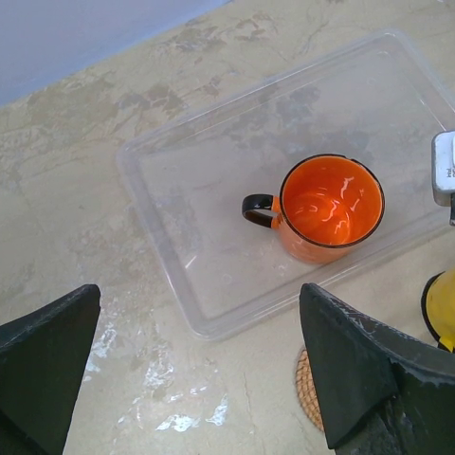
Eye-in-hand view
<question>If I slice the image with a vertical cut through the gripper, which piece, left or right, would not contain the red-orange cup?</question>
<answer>Left</answer>
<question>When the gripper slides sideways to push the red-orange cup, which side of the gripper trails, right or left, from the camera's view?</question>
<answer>Left</answer>
